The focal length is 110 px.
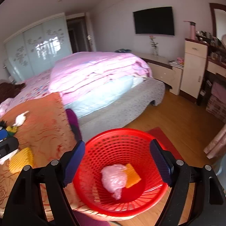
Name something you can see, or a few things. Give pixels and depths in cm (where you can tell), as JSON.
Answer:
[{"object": "red mat", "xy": [162, 137], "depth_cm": 43.4}, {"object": "red mesh basket", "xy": [101, 149]}, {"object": "pink plastic bag", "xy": [114, 178], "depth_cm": 27.1}, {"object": "orange foam net", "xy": [132, 175]}]

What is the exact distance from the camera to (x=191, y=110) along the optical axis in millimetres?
1011

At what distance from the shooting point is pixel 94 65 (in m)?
0.740

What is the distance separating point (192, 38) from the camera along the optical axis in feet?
2.326

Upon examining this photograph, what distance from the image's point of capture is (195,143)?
2.317ft

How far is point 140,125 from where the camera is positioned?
3.217 ft

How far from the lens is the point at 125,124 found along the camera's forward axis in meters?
0.985

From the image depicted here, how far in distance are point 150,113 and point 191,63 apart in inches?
31.18

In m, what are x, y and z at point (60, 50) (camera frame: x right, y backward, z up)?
(-1.759, -2.790, 2.063)

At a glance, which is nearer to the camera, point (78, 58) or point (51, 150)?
point (51, 150)

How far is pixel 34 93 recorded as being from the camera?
878 millimetres

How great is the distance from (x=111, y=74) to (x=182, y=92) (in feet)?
3.378

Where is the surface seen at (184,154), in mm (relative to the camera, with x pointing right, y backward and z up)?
(564, -664, -326)

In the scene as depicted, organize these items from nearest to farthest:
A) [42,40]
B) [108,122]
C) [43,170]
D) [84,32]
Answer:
[43,170], [108,122], [42,40], [84,32]

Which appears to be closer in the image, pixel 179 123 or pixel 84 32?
pixel 179 123

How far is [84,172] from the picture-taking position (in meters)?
0.225

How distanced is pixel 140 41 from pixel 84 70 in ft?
5.868

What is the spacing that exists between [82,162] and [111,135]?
10.0cm
